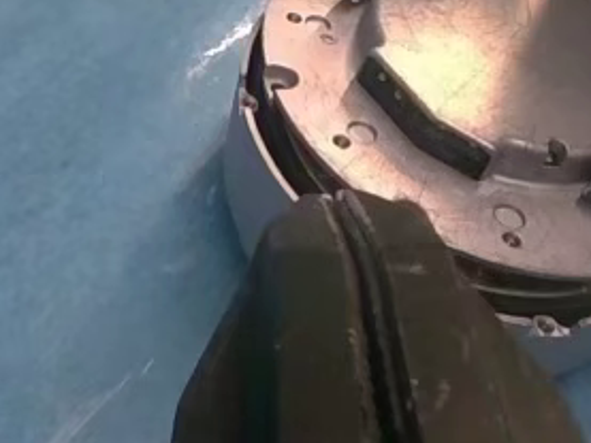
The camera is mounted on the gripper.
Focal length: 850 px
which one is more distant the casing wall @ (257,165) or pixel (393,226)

The casing wall @ (257,165)

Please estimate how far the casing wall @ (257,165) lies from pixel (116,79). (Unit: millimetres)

60 mm

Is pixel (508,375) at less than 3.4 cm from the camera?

No

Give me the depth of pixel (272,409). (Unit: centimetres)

6.4 cm

